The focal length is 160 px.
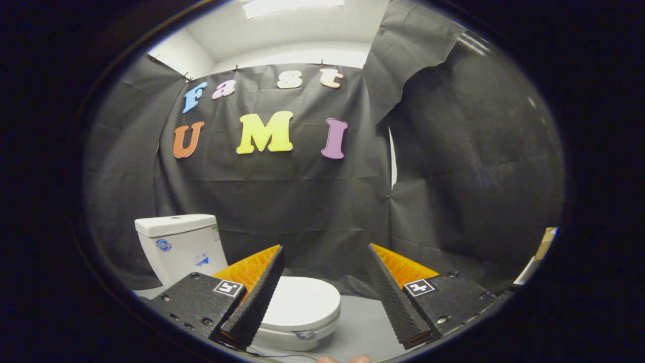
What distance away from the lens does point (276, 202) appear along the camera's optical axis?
1.060 metres

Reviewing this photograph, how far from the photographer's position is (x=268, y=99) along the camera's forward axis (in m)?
0.992

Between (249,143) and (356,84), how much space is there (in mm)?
984

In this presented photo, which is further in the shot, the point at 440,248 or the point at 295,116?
the point at 295,116

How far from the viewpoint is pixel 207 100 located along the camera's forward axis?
0.899 metres

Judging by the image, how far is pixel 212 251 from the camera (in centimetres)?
48.2

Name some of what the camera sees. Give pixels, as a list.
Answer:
- tank [179,242]

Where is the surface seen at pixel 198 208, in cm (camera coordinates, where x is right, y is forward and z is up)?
(-99.3, 94.0, -21.7)

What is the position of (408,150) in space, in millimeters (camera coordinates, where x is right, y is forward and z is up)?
(434, 769, 200)

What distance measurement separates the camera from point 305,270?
1.082 m

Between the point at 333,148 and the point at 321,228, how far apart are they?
637mm

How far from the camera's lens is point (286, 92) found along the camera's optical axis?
101.5 cm

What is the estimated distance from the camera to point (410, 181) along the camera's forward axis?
0.776 meters

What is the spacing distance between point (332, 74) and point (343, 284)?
1.952 metres

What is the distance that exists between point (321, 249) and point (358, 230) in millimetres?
325

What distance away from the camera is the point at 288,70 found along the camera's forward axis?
100.9 cm

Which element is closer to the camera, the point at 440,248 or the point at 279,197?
the point at 440,248
